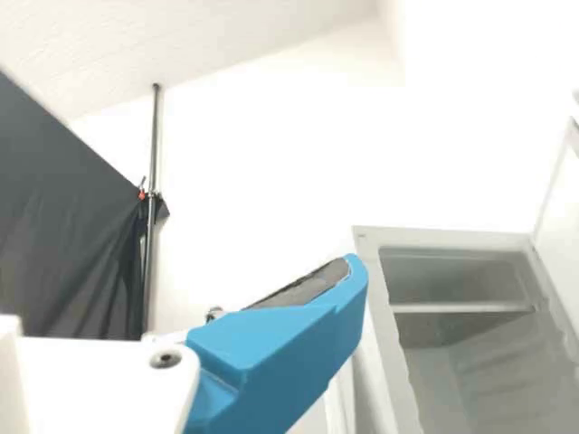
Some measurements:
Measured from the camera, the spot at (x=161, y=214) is 71.0 cm away.
